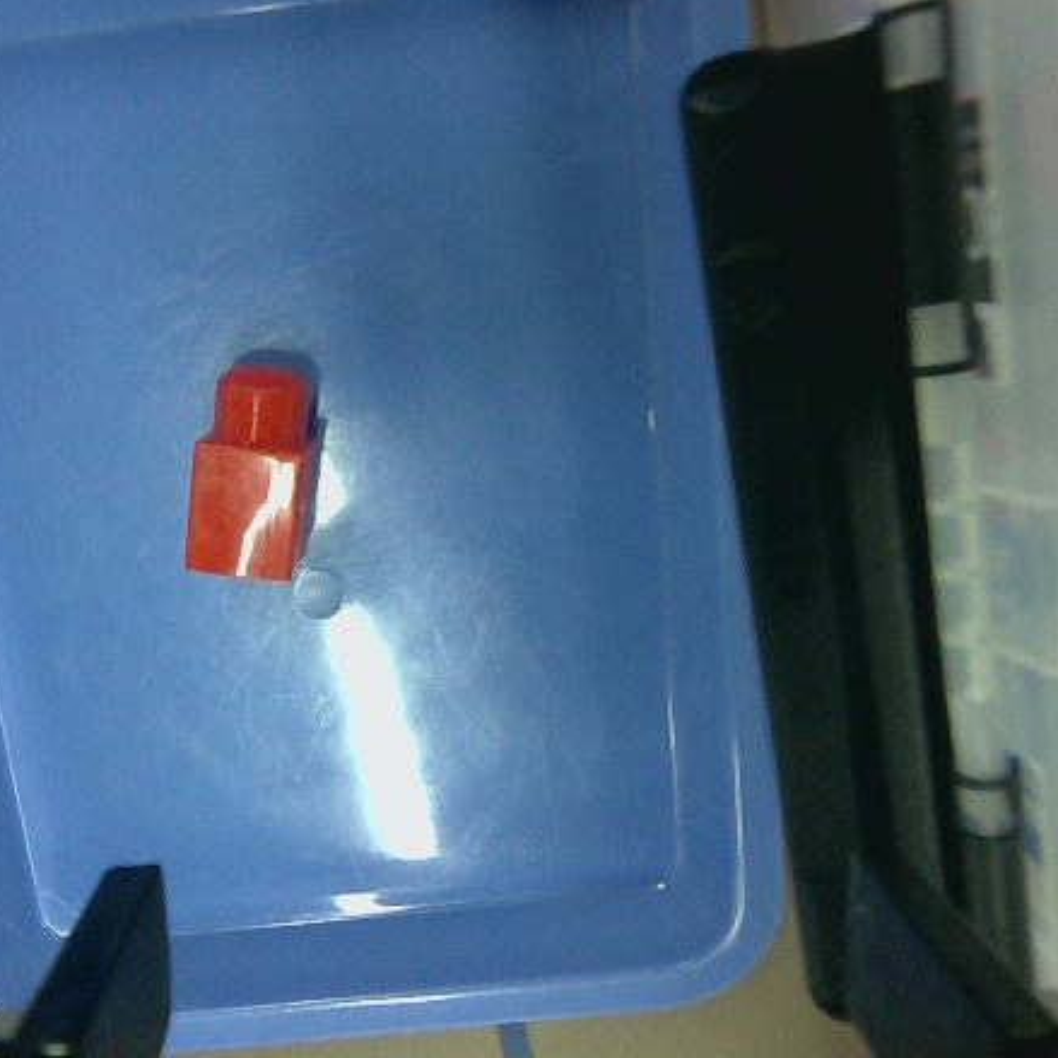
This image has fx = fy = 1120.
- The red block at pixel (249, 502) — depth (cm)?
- It's 30.7 centimeters away.
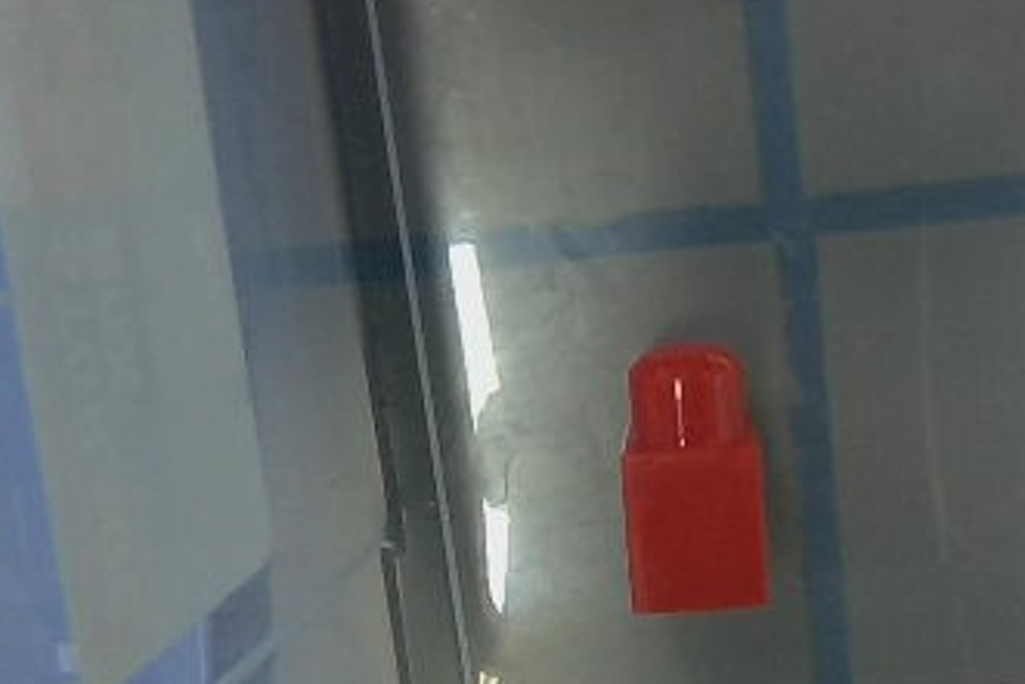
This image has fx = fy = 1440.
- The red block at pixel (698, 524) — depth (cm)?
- It's 31.6 centimeters away.
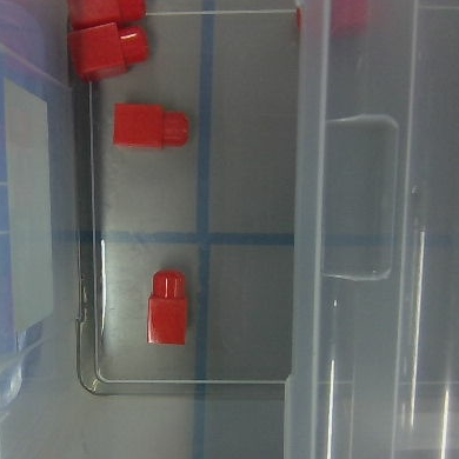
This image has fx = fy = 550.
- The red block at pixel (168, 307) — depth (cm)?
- It's 43.0 centimeters away.
